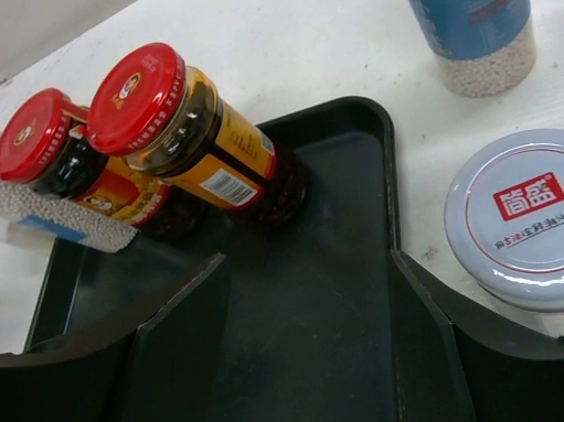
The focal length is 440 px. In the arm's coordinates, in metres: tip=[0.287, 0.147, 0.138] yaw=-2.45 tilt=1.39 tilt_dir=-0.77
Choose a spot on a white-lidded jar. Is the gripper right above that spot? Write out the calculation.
White-lidded jar: pixel (543, 226)
Where the gripper would land: (421, 326)
Error right in the picture ≈ 0.073 m
Error up in the picture ≈ 0.007 m
Picture right, in the arm's axes = (cos(yaw), sin(yaw)) = (cos(-2.45), sin(-2.45)) = (-0.770, -0.638)
Picture up, in the arm's axes = (-sin(yaw), cos(yaw)) = (0.638, -0.770)
Move = error right × picture right + error up × picture up = 0.073 × (-0.770, -0.638) + 0.007 × (0.638, -0.770) = (-0.052, -0.052) m
New position = tip + move = (0.287, 0.147) + (-0.052, -0.052) = (0.235, 0.095) m
Distance to move = √((-0.052)² + (-0.052)²) = 0.074 m
Lined up (within 0.02 m)? 0.074 ≥ 0.02, so no
